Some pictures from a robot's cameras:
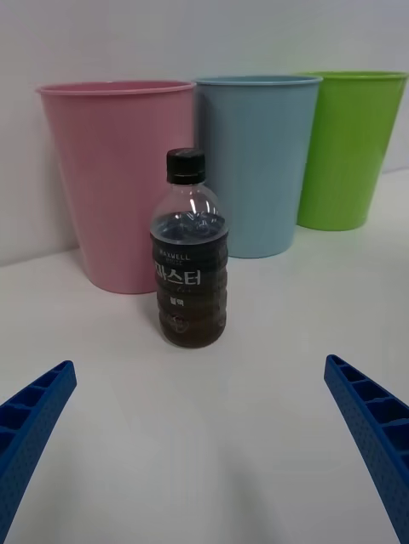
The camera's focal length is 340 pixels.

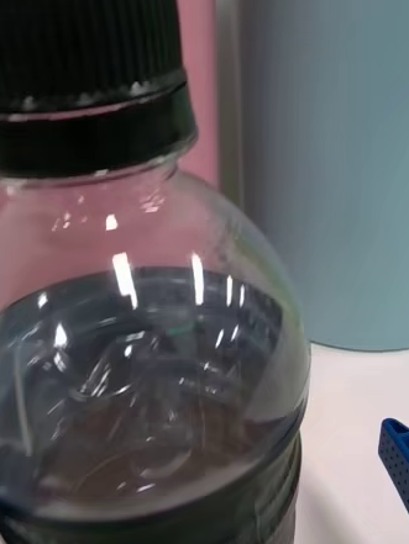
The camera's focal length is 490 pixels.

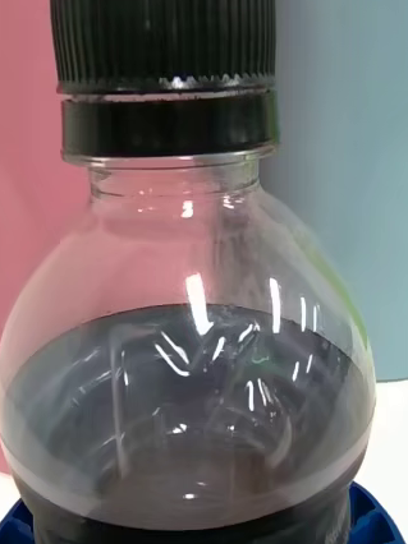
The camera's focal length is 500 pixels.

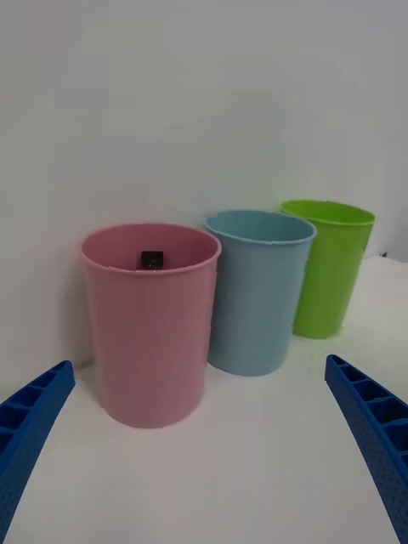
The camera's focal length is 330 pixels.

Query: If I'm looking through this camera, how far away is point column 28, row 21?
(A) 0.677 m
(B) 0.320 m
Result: (B)
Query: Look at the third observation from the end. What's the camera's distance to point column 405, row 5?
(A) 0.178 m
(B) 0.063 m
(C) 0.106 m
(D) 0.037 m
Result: (A)
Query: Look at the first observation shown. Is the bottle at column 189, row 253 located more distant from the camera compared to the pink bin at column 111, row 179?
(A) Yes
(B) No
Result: (B)
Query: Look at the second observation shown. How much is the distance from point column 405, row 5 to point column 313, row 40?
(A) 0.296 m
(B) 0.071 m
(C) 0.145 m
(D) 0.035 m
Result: (D)
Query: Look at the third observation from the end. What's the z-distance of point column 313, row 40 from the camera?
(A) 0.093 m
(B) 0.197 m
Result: (B)
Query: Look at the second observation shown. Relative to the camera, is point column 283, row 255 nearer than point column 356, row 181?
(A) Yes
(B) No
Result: (B)
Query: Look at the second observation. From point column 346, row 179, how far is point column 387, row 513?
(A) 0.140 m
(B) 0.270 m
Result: (A)
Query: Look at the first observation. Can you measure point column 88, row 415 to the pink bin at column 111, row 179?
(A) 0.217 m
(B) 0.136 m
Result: (A)
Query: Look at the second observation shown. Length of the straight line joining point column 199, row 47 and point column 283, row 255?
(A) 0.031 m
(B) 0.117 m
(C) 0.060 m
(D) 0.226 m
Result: (B)
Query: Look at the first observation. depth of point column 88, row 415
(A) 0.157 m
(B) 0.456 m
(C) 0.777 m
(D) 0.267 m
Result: (D)
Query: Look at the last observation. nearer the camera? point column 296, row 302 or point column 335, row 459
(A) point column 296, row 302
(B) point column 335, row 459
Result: (B)
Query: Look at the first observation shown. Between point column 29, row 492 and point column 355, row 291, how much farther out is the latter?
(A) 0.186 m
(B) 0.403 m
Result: (A)
